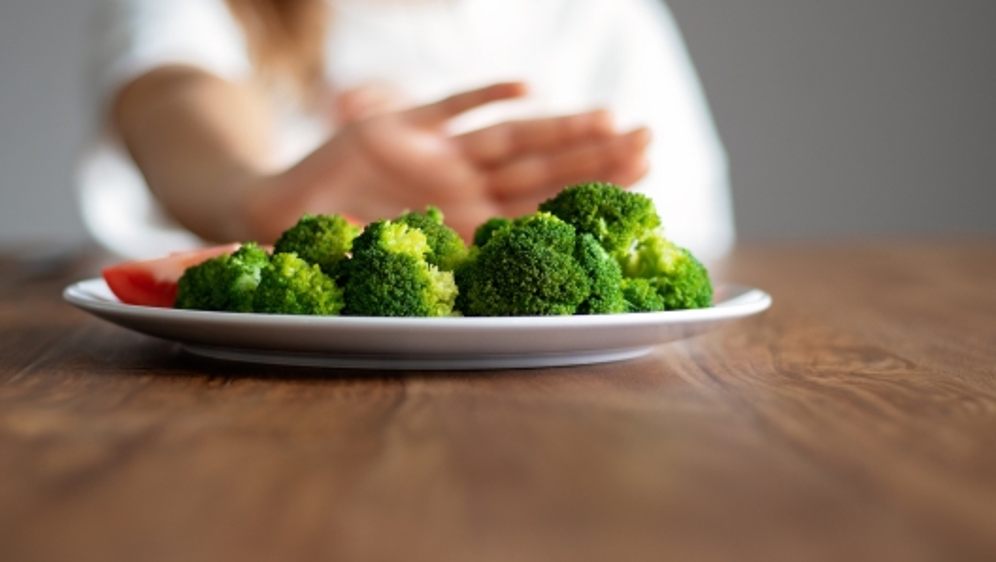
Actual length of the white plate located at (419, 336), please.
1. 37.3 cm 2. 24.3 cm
2.
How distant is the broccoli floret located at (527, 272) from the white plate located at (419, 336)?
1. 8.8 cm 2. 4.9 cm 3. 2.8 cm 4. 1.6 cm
2.
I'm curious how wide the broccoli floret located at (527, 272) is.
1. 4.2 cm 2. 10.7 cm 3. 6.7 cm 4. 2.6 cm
1.
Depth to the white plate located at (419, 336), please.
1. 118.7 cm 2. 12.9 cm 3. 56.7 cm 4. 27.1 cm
3.
